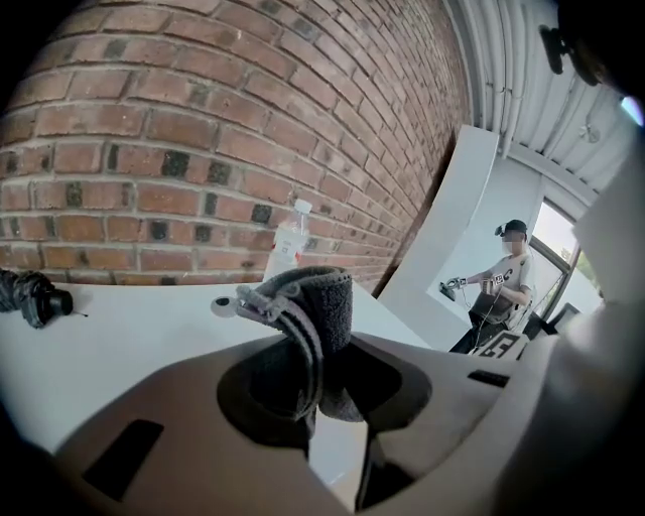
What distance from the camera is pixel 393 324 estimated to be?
0.439 metres

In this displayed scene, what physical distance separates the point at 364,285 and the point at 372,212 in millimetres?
516

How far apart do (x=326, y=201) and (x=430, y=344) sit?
3.550ft

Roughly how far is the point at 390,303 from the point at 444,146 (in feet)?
3.810

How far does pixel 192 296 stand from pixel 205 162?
251 mm

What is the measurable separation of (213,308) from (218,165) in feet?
0.861

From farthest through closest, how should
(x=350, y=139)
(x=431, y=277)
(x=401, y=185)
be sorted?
1. (x=431, y=277)
2. (x=401, y=185)
3. (x=350, y=139)

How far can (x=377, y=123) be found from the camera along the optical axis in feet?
1.149

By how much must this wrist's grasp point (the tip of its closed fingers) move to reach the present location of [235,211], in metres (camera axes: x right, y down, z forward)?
(-0.179, -0.148, 0.163)

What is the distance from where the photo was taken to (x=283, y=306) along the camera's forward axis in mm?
69

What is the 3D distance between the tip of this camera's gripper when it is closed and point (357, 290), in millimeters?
465

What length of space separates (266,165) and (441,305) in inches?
43.34

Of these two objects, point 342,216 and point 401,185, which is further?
point 401,185

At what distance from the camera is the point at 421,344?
385 millimetres

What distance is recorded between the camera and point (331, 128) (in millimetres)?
291

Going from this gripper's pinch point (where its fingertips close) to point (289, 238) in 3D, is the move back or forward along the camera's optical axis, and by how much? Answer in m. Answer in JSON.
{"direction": "forward", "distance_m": 0.173}

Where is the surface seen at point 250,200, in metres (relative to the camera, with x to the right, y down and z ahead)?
(-0.143, -0.118, 0.281)

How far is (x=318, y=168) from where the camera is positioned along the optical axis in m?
0.336

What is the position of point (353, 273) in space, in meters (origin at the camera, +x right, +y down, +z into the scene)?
(0.159, 0.076, 0.745)

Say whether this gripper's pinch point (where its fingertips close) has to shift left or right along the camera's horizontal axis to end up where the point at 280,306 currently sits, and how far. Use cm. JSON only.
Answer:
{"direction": "left", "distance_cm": 2.7}

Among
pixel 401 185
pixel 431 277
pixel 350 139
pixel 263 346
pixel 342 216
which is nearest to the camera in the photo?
pixel 263 346

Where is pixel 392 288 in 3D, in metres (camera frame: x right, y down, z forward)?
(0.499, 0.214, 0.999)

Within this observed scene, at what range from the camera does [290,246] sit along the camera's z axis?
289mm

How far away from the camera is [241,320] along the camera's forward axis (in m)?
0.256

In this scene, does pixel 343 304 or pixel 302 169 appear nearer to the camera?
pixel 343 304

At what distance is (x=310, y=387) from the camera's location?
78mm

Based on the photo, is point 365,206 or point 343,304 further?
point 365,206
